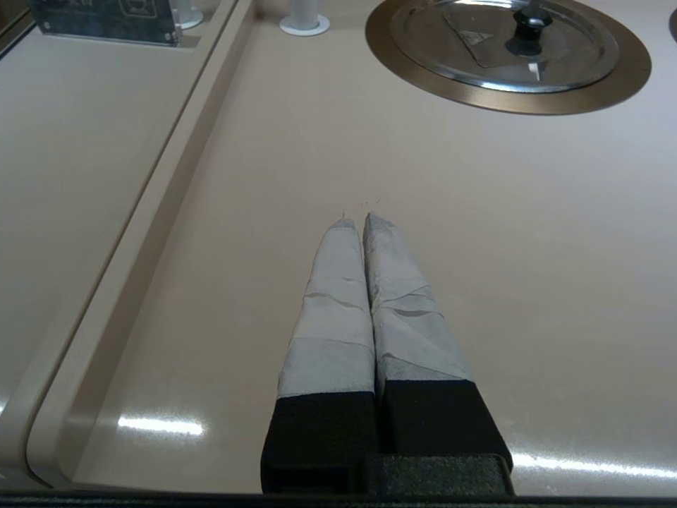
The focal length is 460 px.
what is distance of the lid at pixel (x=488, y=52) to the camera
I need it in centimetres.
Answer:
The distance between the lens and the lid at pixel (x=488, y=52) is 46.7 cm.
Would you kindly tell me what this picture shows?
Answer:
A gripper with two black fingers wrapped in whitish tape points across a pale countertop towards a round metal lid with a black knob.
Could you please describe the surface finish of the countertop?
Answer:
Smooth and slightly glossy
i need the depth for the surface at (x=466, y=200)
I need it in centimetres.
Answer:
The camera sees the surface at (x=466, y=200) at a depth of 34.0 cm.
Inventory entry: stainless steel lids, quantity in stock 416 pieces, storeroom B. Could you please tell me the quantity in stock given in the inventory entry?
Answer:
The inventory entry lists 416 pieces in stock.
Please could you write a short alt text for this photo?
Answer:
Robot gripper with tape-wrapped fingers above a pale counter with a round metal lid.
